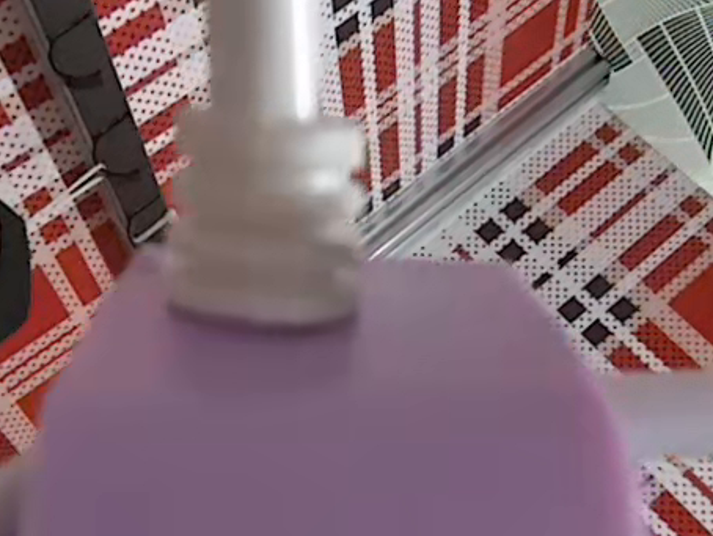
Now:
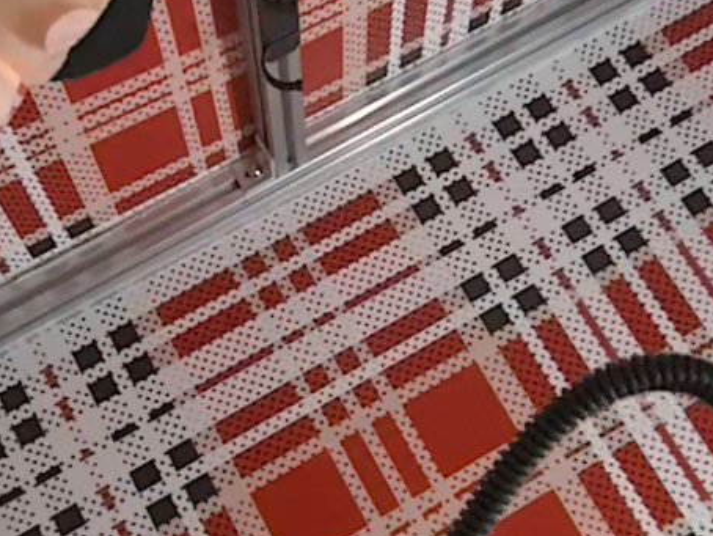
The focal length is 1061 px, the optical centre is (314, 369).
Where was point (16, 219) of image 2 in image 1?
out of view
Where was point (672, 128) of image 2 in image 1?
[561, 269]
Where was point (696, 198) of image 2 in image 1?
[595, 330]
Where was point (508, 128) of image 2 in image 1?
hidden
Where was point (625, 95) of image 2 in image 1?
[513, 248]
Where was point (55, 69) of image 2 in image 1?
out of view
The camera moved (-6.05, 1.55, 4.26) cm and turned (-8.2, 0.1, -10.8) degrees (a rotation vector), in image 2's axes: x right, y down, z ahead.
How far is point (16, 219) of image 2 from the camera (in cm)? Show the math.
In image 1: out of view, so can't triangulate
Depth ≈ 81.8 cm
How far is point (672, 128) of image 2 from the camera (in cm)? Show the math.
In image 1: (561, 269)
Lens distortion: small, but non-square pixels can throw off triangulation
Depth ≈ 93.9 cm
